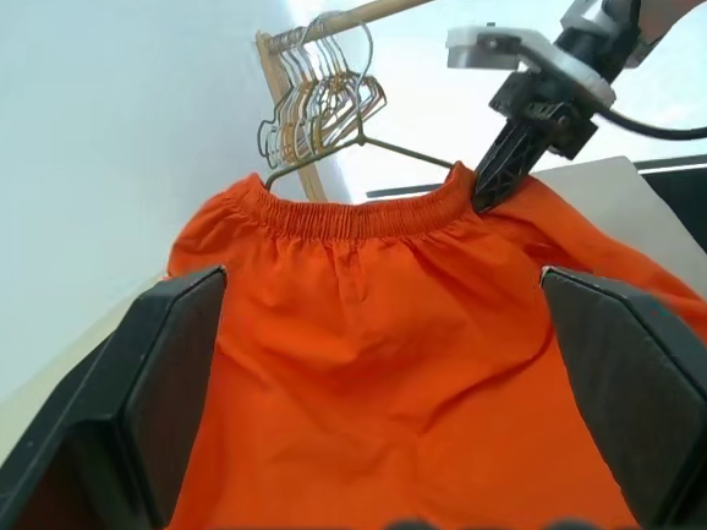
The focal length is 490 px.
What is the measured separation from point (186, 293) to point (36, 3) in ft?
2.27

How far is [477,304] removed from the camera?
315 millimetres

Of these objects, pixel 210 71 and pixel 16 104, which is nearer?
pixel 16 104

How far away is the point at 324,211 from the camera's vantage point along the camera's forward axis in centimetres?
31.2

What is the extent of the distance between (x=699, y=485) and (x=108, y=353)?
8.3 centimetres

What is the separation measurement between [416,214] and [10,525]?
28.8cm

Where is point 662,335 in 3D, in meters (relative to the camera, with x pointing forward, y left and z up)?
(0.072, -0.046, -0.010)

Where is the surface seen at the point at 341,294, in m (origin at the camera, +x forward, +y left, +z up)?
(0.294, 0.007, -0.018)

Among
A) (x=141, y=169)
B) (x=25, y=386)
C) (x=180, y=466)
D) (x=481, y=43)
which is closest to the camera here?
(x=180, y=466)

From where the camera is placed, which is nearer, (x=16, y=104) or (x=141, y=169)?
(x=16, y=104)

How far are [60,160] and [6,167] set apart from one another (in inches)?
3.06

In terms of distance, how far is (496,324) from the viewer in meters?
0.32

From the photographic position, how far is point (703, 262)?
1.454 ft

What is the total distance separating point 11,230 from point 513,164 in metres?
0.61

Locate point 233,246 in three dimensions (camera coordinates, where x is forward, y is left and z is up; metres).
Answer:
(0.312, 0.078, 0.012)

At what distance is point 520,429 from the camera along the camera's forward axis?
29.1 cm

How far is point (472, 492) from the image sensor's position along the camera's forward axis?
26.8 cm

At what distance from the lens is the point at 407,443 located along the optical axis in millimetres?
297

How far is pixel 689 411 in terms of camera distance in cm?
6.7

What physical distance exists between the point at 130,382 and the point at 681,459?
3.01 inches

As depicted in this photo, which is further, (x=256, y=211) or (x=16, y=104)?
(x=16, y=104)

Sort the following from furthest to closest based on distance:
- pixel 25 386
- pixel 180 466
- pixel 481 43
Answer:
pixel 25 386 → pixel 481 43 → pixel 180 466

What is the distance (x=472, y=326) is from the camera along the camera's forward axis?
0.32 meters
